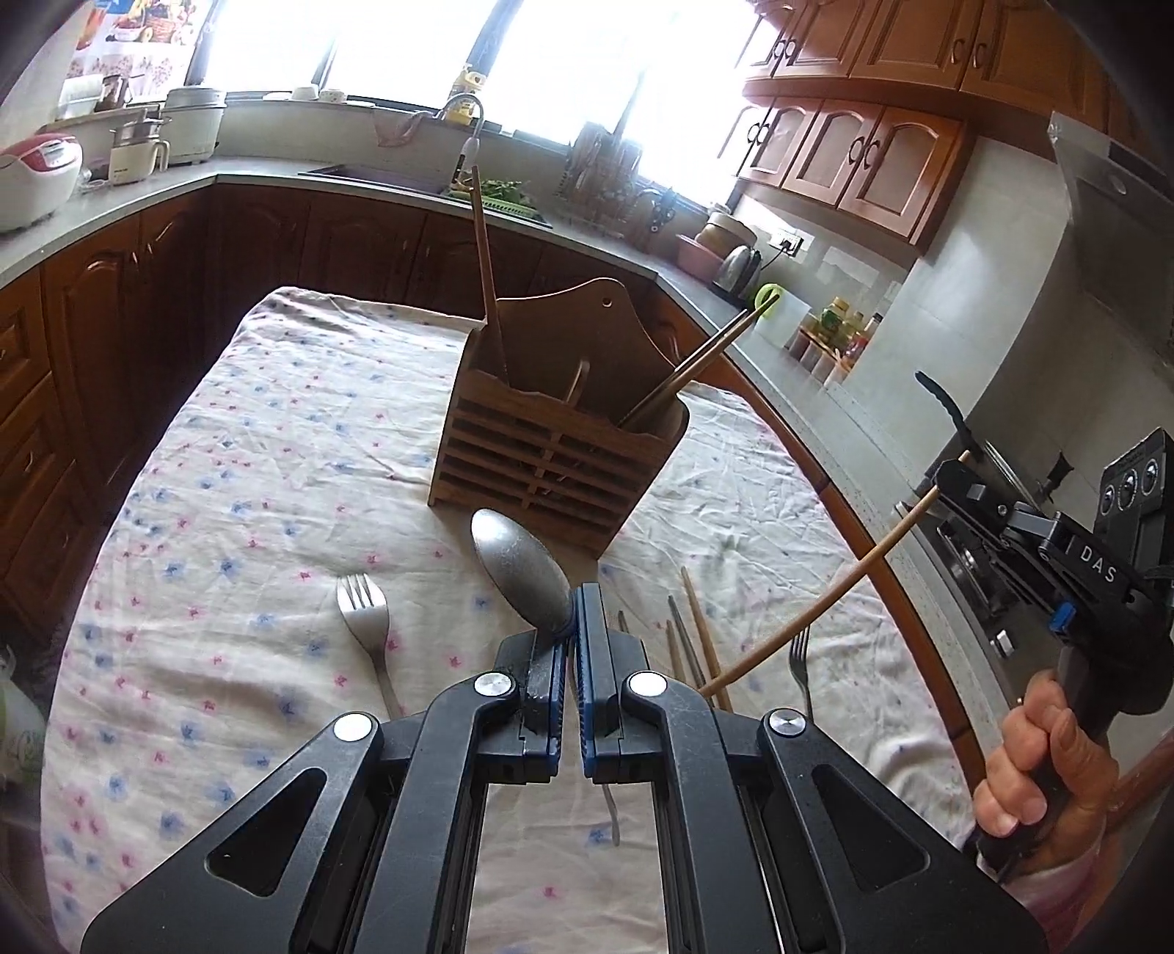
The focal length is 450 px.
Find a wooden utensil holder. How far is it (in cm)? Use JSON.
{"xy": [556, 468], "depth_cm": 30.2}
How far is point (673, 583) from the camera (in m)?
0.362
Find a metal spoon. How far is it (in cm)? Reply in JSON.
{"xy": [511, 555], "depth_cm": 9.5}
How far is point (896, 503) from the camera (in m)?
0.624
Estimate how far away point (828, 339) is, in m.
1.201
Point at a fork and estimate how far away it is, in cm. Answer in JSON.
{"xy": [360, 601], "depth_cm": 23.6}
